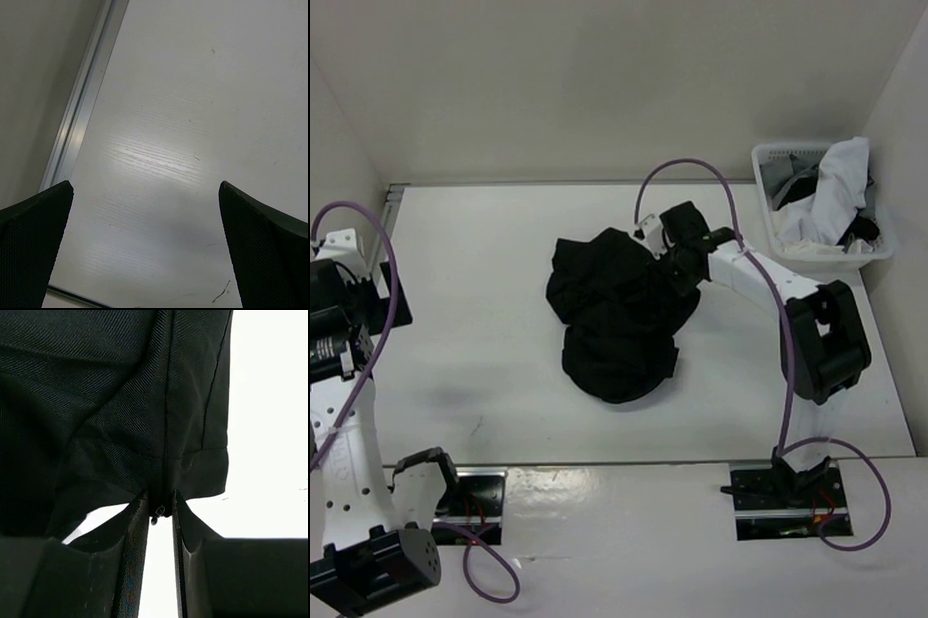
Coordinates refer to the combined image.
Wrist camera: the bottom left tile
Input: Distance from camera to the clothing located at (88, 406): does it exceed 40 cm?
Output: No.
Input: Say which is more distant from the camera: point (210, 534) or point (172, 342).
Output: Point (172, 342).
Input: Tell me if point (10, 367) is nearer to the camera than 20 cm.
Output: Yes.
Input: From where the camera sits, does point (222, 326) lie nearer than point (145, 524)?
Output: No.
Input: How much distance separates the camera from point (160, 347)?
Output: 13.8 cm.
